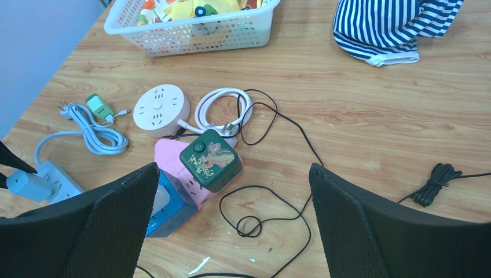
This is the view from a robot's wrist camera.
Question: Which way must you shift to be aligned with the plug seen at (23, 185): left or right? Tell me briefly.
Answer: To bring the tool in line with the plug seen at (23, 185), nudge it left.

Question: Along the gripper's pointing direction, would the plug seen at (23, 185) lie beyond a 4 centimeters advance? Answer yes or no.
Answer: Yes

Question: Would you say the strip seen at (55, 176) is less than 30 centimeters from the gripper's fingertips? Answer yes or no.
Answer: No

